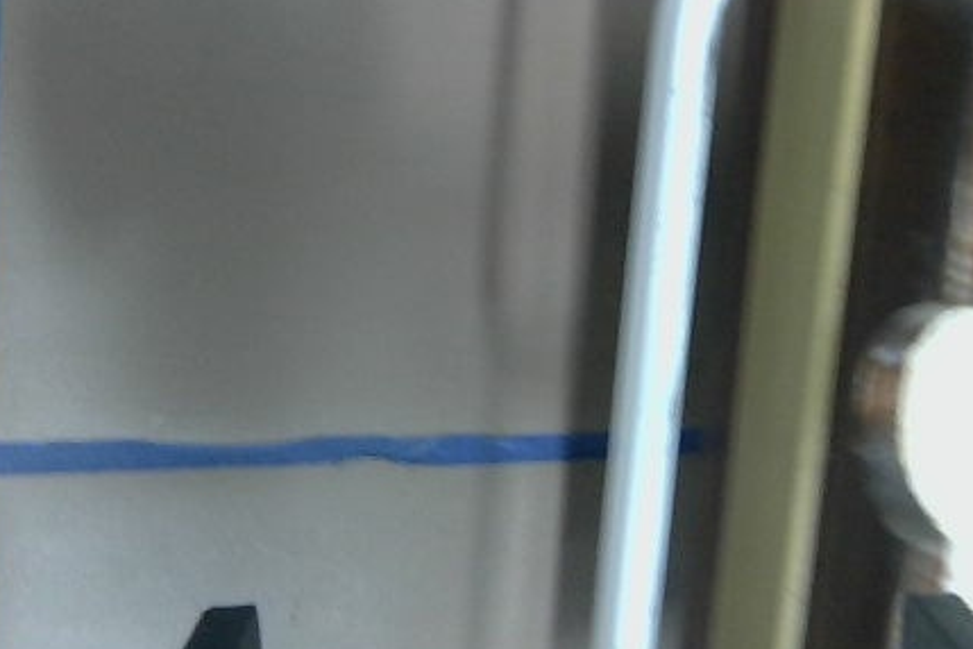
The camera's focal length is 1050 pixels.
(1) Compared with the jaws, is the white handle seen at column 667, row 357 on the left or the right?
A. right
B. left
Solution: A.
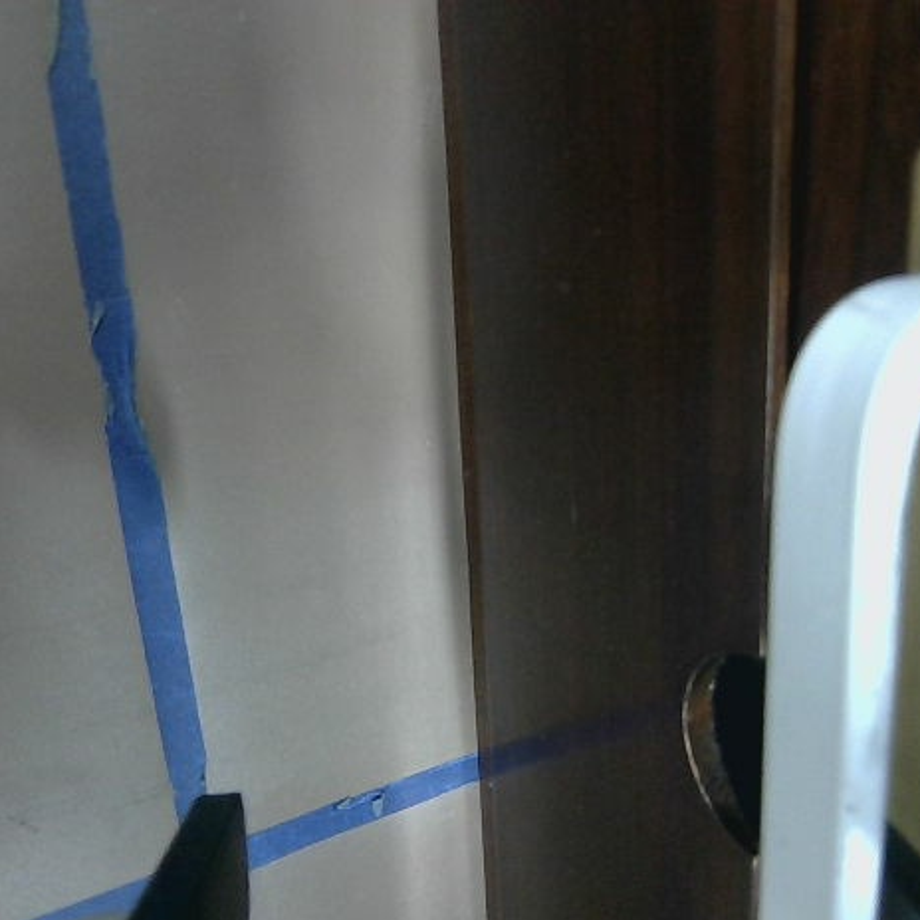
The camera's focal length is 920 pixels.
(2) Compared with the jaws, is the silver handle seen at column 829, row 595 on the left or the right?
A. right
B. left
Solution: A.
